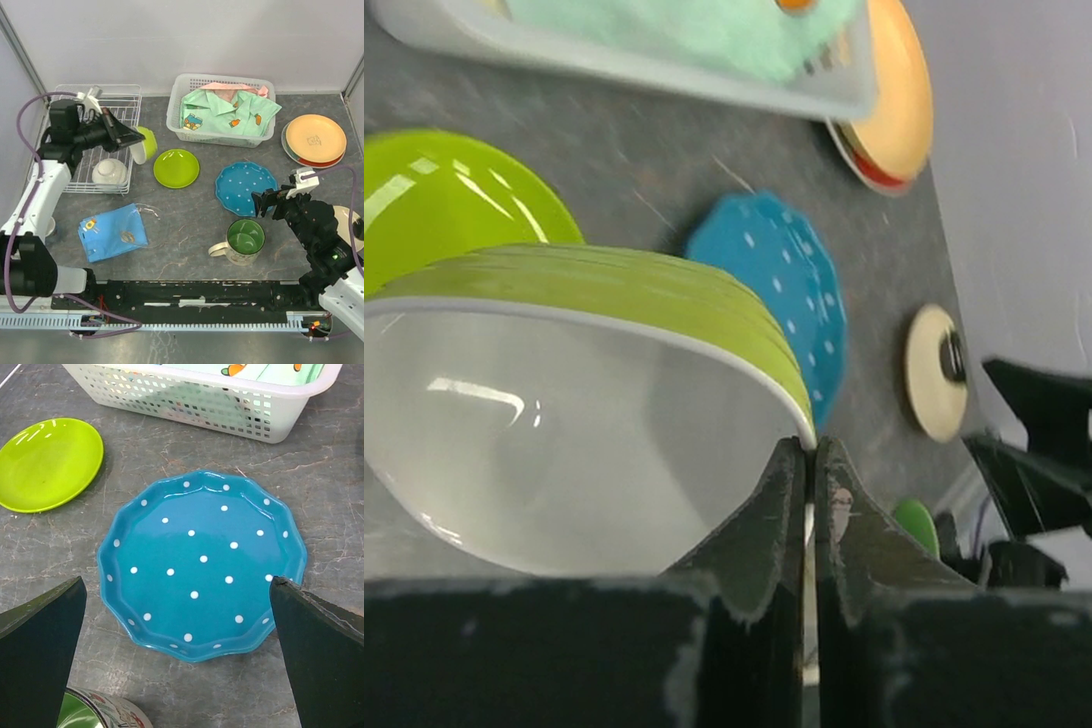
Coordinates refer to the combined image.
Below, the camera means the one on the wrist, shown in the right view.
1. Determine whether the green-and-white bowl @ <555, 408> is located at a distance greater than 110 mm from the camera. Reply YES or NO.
YES
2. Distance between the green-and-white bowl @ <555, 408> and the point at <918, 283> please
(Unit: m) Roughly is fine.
My estimate is 0.64 m.
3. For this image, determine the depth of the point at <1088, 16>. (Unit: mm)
Somewhere near 684 mm.
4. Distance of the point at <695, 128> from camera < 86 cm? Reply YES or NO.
YES
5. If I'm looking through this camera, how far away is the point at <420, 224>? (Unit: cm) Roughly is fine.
35 cm or so.
